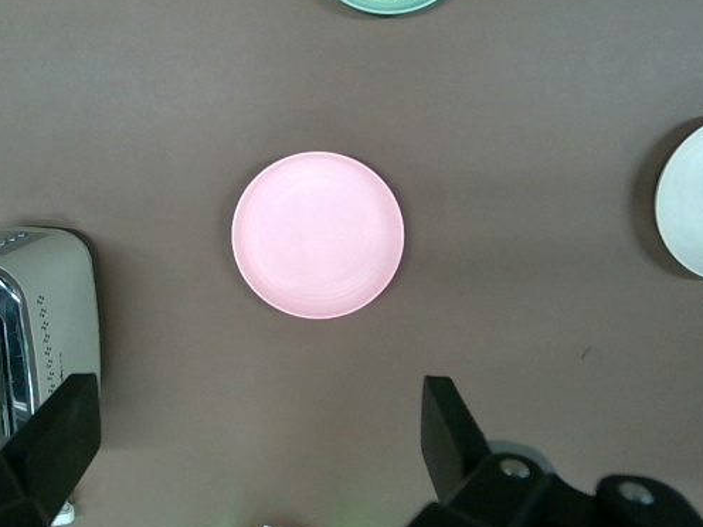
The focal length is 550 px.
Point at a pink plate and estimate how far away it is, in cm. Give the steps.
Position in the image: (316, 234)
Opposite edges: (233, 235), (403, 235)
Size in the image = 403 - 233 = 170 px
Actual size ≈ 19.8 cm
Distance = focal length * actual size / size in the image = 550 * 19.8 / 170 = 64.1 cm
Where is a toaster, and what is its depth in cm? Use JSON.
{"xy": [14, 288], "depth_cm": 49.8}
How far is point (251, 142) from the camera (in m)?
0.643
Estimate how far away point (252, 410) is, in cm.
68.8
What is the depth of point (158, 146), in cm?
64.5
